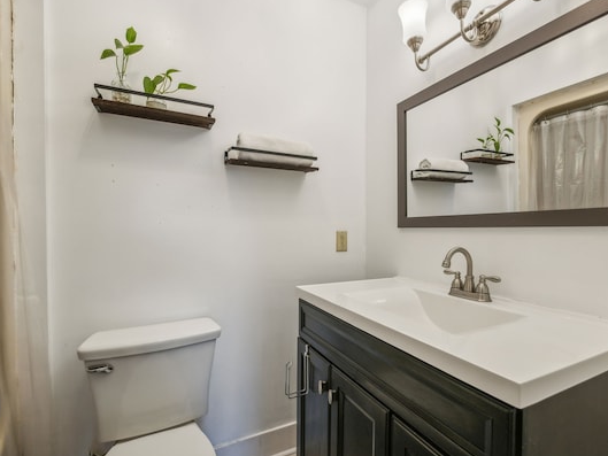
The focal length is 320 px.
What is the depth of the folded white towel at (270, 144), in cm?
143.6
